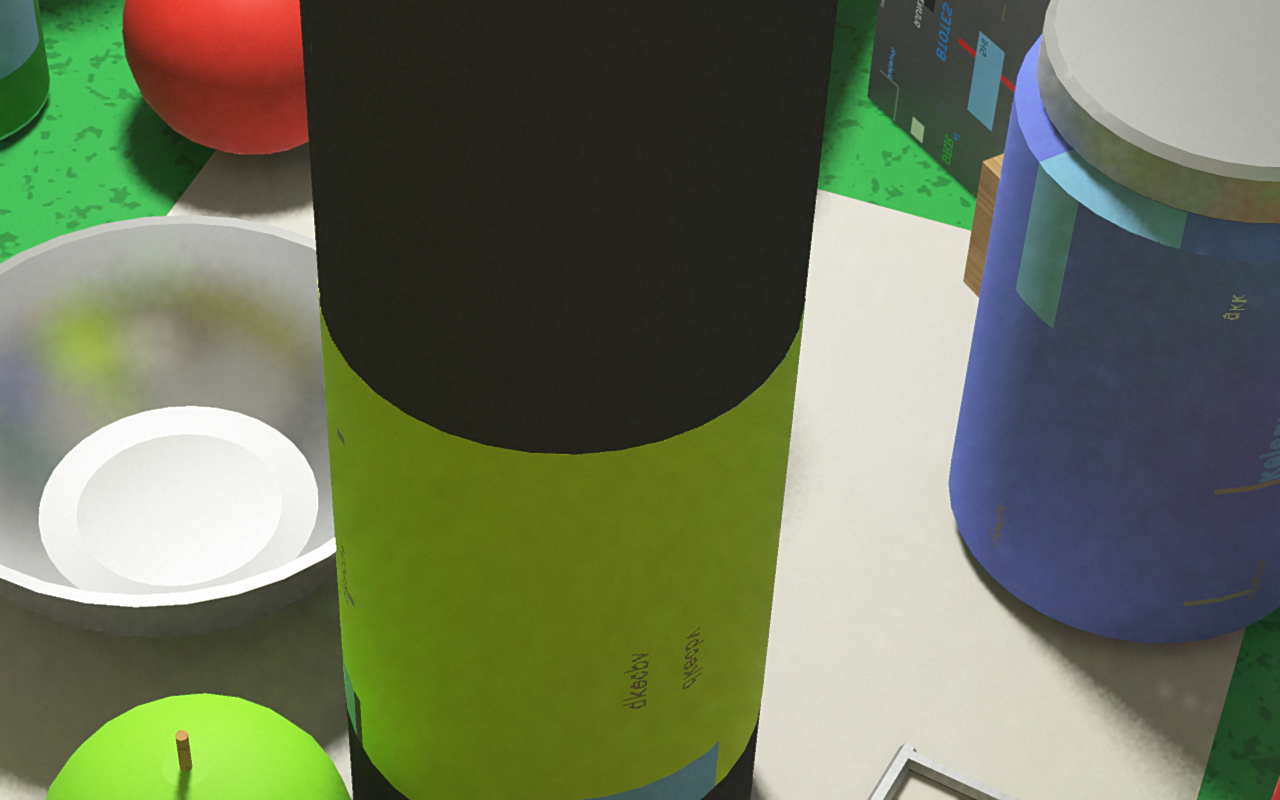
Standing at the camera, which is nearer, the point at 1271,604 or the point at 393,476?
the point at 393,476

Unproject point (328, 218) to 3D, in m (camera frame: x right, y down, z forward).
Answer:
(-0.052, -0.030, 0.460)

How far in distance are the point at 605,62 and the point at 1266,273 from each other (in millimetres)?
194

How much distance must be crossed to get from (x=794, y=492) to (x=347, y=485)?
0.189m

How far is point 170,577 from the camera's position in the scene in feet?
2.098

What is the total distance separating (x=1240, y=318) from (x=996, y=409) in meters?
0.074

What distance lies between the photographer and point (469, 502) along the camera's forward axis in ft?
1.569

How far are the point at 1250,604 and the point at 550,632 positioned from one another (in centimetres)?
20.5

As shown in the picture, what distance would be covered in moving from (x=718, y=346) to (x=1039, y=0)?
0.261 m

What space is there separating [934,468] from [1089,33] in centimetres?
14.8

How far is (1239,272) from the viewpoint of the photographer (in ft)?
1.802

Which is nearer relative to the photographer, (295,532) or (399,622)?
(399,622)

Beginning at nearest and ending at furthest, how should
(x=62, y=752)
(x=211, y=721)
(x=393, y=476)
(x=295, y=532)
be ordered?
(x=393, y=476)
(x=211, y=721)
(x=62, y=752)
(x=295, y=532)

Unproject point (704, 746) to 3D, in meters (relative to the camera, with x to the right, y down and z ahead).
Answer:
(0.013, 0.069, 0.544)

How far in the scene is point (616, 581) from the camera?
49.1 centimetres

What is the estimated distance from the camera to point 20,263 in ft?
2.154

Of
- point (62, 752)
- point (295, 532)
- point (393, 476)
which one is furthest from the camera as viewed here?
point (295, 532)

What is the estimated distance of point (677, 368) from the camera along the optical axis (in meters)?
0.457

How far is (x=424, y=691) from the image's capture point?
0.524m

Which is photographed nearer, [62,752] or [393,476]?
[393,476]

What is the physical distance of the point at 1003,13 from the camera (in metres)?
0.703

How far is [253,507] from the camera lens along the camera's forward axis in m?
0.655

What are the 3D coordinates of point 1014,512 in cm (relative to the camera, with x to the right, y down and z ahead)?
(8.6, 2.6, 62.7)
